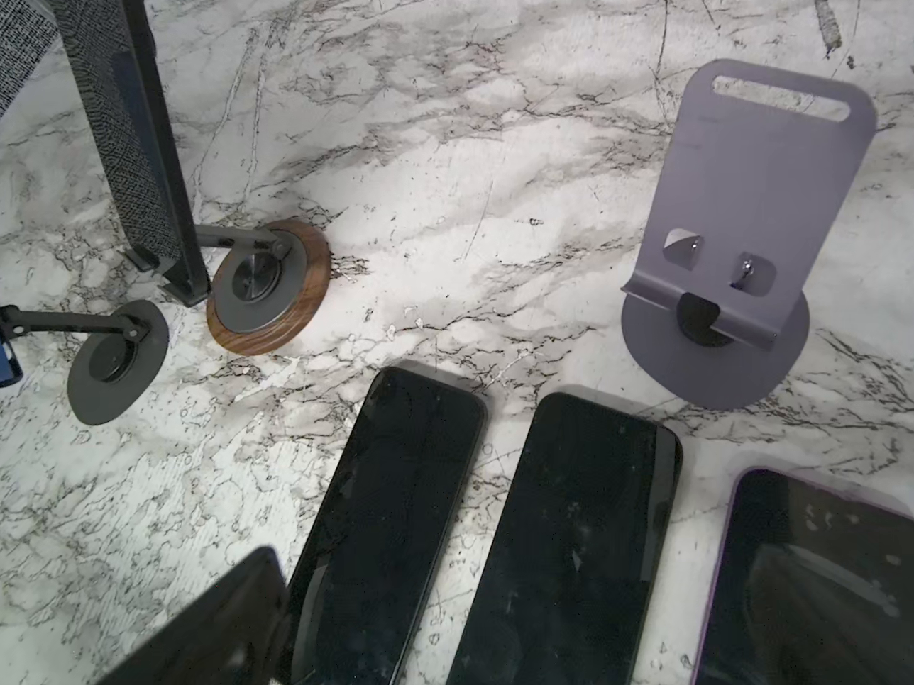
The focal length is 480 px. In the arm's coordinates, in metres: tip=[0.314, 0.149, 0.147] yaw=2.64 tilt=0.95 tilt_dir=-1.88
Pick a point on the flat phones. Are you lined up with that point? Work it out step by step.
Flat phones: at (565, 560)
Where the gripper would land, going straight down: (601, 575)
Gap right in the picture ~ -0.015 m
Gap up in the picture ~ 0.006 m
Picture right, in the arm's axes = (cos(yaw), sin(yaw)) = (cos(2.64), sin(2.64)) = (-0.877, 0.481)
Picture up, in the arm's axes = (-sin(yaw), cos(yaw)) = (-0.481, -0.877)
Move = gap right * picture right + gap up * picture up = -0.015 * (-0.877, 0.481) + 0.006 * (-0.481, -0.877) = (0.010, -0.012) m
Goal = tip + move = (0.314, 0.149) + (0.010, -0.012) = (0.324, 0.137) m
Distance to move = sqrt(0.010**2 + (-0.012)**2) = 0.016 m
Lined up (within 0.02 m)? 0.016 < 0.02, so yes
